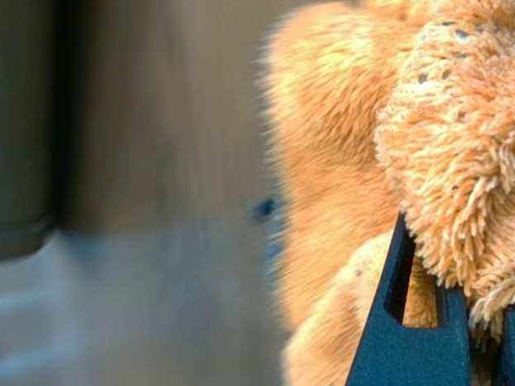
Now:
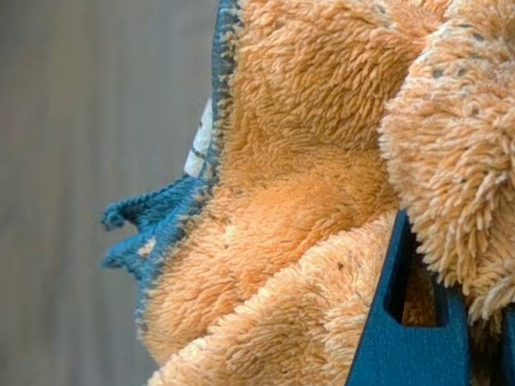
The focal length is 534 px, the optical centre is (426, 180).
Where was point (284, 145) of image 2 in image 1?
moved
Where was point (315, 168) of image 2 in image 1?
moved
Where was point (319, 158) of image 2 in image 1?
moved
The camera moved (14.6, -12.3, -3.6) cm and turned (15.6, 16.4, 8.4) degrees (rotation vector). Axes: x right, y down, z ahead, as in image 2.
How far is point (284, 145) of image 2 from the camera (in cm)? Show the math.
Match in image 1: it moved, so can't triangulate
Estimated depth ≈ 12.4 cm
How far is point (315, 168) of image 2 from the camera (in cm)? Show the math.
Match in image 1: it moved, so can't triangulate
Estimated depth ≈ 12.6 cm
